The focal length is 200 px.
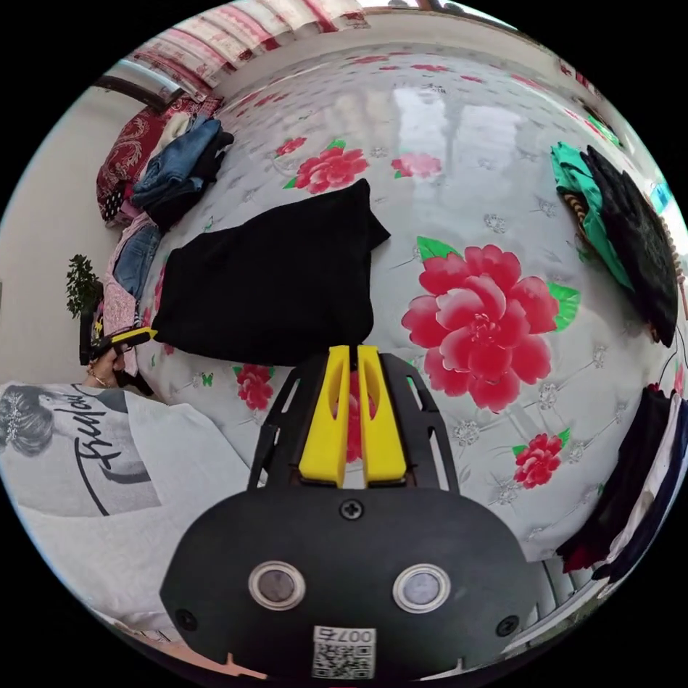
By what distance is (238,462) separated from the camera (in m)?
0.31

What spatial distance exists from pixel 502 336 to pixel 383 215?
242 mm

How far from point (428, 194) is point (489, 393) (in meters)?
0.30

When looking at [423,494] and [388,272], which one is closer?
[423,494]

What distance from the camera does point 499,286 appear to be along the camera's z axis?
8.55 inches

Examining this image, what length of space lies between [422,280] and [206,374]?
1.441 feet

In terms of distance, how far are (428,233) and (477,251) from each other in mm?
74

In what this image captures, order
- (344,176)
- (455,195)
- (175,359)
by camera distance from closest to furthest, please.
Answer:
(455,195)
(344,176)
(175,359)

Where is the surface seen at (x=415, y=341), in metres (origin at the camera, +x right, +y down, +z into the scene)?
(0.090, -0.004, 0.250)

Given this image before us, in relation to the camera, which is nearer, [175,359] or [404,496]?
[404,496]

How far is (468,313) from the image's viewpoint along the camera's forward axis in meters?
0.23

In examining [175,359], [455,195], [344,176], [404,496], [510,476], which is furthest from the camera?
[175,359]

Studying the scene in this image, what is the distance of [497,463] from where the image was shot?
194 millimetres

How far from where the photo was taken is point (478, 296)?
0.743 ft

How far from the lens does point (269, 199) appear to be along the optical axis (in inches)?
14.26

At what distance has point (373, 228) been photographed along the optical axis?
269 mm

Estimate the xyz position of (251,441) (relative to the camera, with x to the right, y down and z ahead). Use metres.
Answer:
(-0.169, 0.174, 0.321)

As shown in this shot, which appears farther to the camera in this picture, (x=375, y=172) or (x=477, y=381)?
(x=375, y=172)

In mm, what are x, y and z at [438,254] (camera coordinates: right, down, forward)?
(129, -124, 248)

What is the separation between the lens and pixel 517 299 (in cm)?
20.7

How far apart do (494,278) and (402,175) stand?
230 millimetres

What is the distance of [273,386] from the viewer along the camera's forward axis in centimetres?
31.3

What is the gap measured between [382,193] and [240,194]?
377 millimetres
